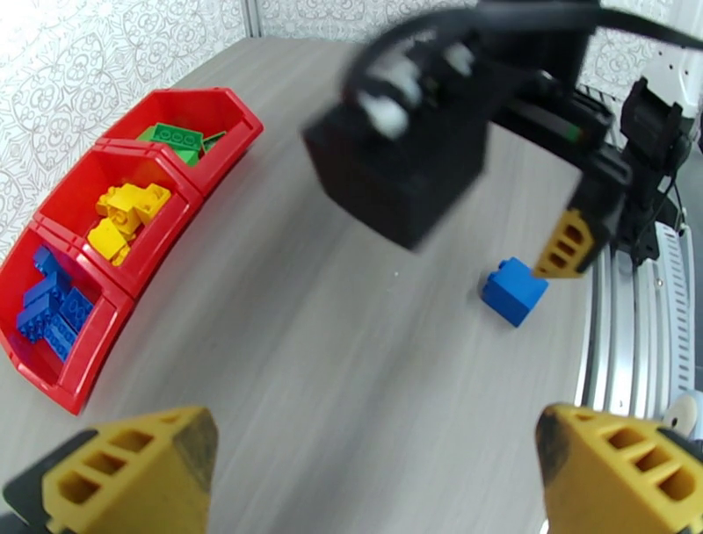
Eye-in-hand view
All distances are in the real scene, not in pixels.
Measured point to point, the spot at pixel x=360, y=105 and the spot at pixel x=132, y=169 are 33.5cm apart.
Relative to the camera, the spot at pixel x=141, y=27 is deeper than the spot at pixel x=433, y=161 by 35.7cm.
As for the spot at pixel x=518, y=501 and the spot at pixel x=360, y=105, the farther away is the spot at pixel x=518, y=501.
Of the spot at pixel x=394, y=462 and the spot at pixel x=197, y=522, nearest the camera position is the spot at pixel x=197, y=522.
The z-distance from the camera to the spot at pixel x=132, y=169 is 31.9cm.
